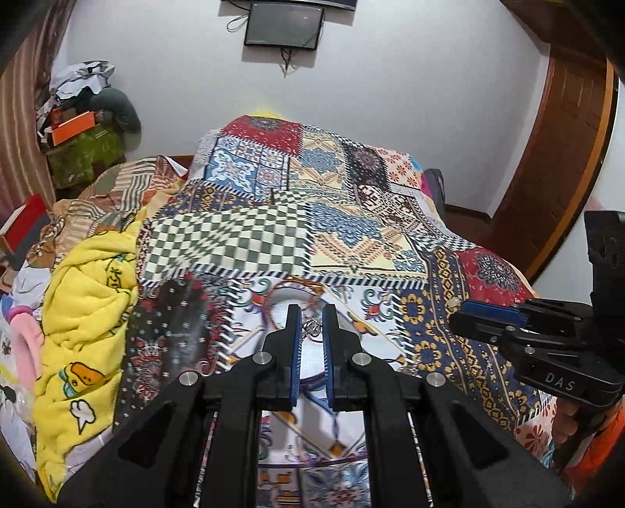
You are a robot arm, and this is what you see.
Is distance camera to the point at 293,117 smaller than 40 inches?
No
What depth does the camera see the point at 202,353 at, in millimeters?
Close to 213 millimeters.
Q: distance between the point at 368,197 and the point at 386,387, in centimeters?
The distance is about 61.9 centimeters.
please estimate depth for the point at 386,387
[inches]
Roughly 2.5 inches.
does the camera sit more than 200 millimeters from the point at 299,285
Yes
